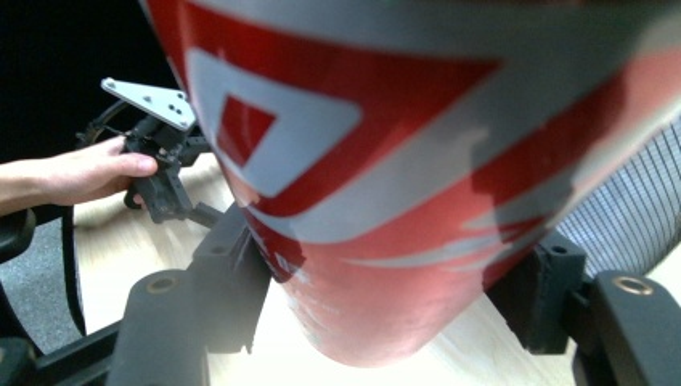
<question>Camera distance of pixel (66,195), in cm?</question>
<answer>33.6 centimeters</answer>
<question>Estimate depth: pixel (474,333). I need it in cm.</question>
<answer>25.2 centimeters</answer>
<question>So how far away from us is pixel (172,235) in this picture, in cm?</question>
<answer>37.1 centimeters</answer>
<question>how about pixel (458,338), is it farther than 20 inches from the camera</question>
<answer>no</answer>
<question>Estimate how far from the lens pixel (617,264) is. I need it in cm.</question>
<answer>23.7 centimeters</answer>
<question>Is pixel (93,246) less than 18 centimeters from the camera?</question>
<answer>no</answer>
